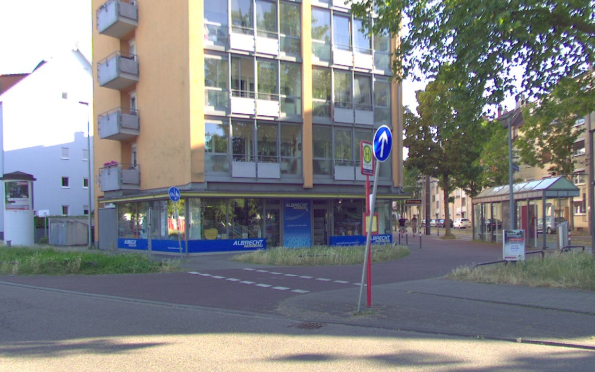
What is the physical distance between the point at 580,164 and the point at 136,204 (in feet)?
129

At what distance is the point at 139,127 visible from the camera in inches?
974

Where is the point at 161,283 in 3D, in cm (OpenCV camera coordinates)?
(-369, 259, 1288)

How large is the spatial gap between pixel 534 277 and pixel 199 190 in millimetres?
13342

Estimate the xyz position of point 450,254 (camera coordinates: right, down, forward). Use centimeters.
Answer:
(655, 285, 1971)

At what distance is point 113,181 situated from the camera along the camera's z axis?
24448mm

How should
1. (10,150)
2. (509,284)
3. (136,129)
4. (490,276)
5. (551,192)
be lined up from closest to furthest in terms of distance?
(509,284), (490,276), (551,192), (136,129), (10,150)

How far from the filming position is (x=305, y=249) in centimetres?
1893

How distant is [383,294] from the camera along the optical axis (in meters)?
10.3

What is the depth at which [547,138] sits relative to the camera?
42.5 m

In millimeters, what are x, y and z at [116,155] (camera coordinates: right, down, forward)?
(-9989, -1644, 26738)

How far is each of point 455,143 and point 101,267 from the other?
22.7m

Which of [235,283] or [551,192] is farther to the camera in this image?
[551,192]

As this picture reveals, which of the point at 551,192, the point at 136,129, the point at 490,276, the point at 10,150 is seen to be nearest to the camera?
the point at 490,276

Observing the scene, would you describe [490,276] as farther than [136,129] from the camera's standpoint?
No

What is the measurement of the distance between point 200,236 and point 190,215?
3.45ft

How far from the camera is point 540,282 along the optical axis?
36.6ft

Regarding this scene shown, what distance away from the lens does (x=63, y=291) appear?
11.7 metres

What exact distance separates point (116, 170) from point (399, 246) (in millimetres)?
14373

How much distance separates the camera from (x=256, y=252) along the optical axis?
21946mm

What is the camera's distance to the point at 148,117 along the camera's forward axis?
24033mm

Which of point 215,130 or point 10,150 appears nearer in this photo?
point 215,130

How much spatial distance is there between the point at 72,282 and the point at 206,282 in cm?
393
